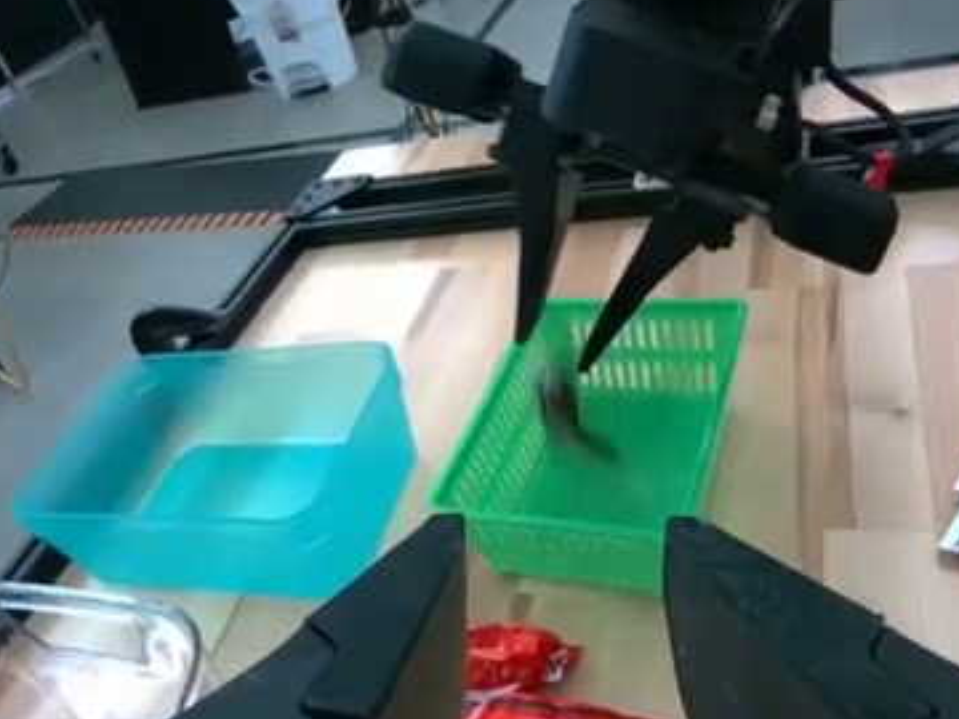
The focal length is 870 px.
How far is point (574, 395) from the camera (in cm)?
46.8
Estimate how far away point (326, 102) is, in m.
3.65
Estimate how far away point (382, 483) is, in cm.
44.1
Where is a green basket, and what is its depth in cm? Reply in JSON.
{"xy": [544, 478], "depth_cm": 43.9}
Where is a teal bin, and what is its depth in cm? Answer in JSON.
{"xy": [219, 485], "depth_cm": 50.6}
